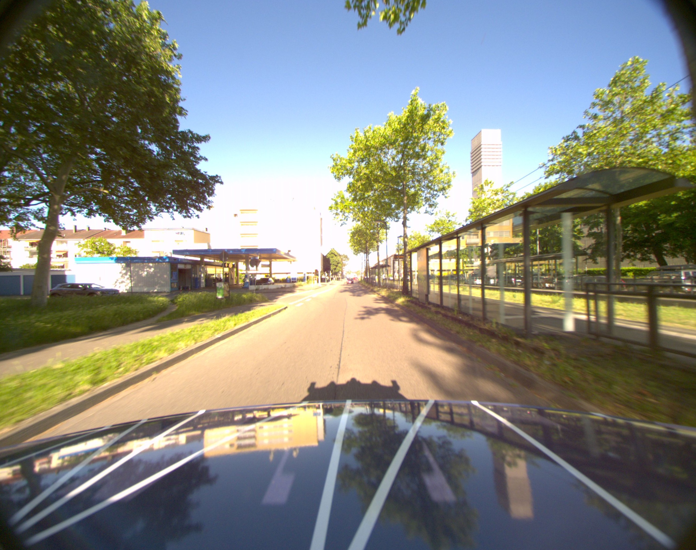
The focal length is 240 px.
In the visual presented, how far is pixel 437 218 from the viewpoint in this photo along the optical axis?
39.4 metres

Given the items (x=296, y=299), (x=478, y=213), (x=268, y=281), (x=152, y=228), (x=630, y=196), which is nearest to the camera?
(x=630, y=196)

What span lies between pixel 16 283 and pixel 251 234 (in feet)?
125

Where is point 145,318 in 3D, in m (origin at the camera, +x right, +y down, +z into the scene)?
(-7.69, 1.51, 9.19)

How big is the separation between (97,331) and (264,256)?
31475 mm

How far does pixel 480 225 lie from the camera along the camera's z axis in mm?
5782

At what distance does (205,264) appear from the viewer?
35.4 meters

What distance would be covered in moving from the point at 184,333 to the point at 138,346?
134 centimetres

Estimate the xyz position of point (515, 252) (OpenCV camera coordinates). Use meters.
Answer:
(25.93, -4.02, 38.15)

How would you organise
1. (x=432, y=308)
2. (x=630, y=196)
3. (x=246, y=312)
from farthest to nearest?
(x=246, y=312) → (x=432, y=308) → (x=630, y=196)

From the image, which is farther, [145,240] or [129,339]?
[145,240]

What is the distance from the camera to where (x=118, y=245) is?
172ft

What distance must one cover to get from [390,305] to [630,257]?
45.6 metres

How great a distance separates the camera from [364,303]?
583 inches

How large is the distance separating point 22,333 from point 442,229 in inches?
1567

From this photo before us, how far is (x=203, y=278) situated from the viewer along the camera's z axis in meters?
34.8

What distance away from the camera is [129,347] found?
5659 mm

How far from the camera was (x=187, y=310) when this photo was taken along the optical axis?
10.7 m

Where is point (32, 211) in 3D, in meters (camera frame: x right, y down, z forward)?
(-20.47, -4.26, 15.78)

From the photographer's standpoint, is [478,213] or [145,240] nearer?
[478,213]

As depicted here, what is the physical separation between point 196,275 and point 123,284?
24.4 feet

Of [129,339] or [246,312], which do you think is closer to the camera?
[129,339]

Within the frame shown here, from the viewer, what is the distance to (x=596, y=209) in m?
4.12
